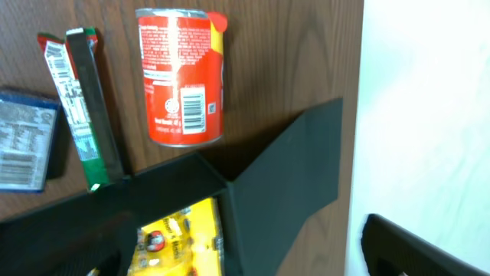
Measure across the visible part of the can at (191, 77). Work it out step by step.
Actual span ≈ 6.1 cm
Edge pixels: (143, 77), (221, 77)
Span in the image = 221 − 143 = 78 px
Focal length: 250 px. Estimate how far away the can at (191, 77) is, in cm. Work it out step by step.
Depth = focal length × actual span / span in the image = 250 × 6.1 / 78 = 19.6 cm
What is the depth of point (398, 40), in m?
0.383
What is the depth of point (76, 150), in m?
0.222
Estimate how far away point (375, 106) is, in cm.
42.0
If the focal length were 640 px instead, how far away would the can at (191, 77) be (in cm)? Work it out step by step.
Depth = focal length × actual span / span in the image = 640 × 6.1 / 78 = 50.1 cm
